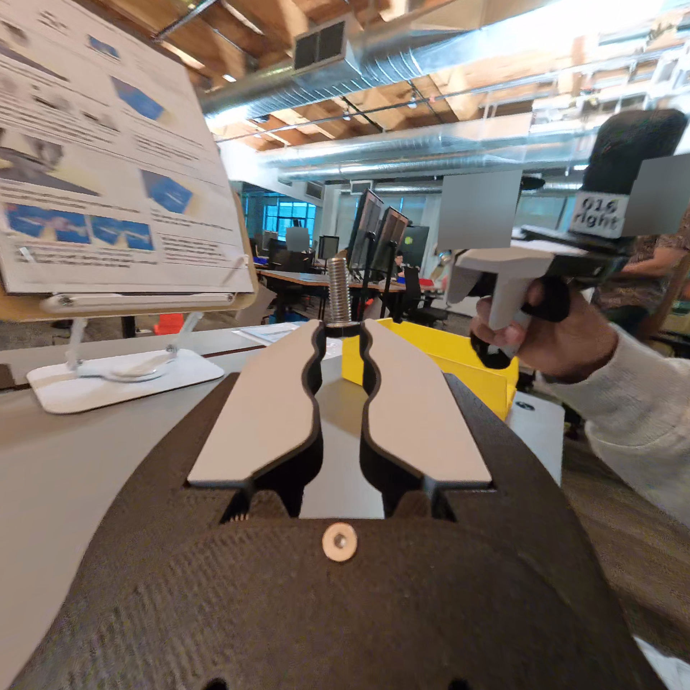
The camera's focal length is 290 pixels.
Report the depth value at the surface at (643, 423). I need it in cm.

Looks like 24.0 cm.

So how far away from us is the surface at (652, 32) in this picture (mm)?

It's about 1863 mm away.

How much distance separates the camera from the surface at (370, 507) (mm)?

Estimated at 278 mm.

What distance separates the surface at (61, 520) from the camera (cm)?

Around 22.3 cm.

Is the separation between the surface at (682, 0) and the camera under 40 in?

No

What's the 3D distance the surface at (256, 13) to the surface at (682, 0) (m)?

It's about 3.292 m.

